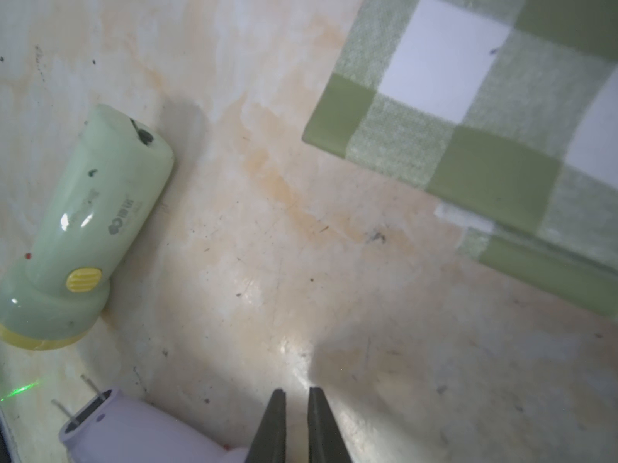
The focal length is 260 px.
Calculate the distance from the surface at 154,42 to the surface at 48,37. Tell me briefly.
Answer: My estimate is 0.116 m.
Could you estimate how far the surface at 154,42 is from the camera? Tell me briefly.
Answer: Maybe 0.139 m.
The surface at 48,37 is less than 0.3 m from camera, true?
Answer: yep
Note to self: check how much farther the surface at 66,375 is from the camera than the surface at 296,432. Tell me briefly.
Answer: Looks like 0.077 m.
